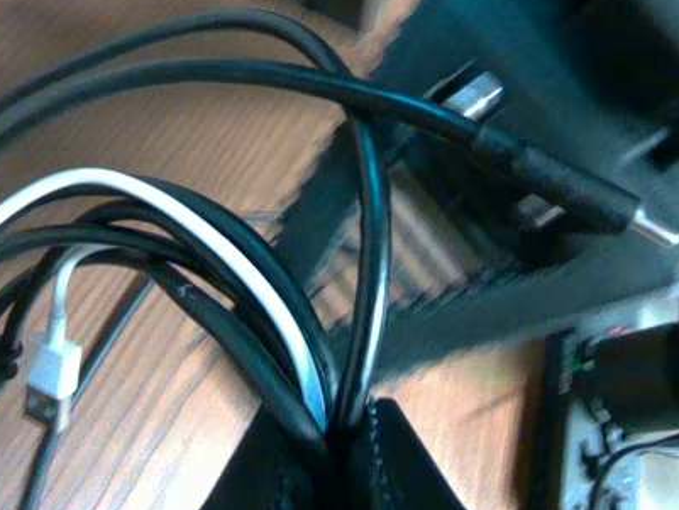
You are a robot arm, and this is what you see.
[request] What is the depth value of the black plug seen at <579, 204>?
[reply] 8.6 centimetres
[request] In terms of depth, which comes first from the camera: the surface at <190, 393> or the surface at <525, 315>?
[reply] The surface at <525, 315>
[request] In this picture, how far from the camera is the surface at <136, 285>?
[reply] 25.5 centimetres
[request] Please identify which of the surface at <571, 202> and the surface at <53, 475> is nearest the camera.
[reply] The surface at <571, 202>
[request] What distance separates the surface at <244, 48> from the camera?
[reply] 34.6 centimetres
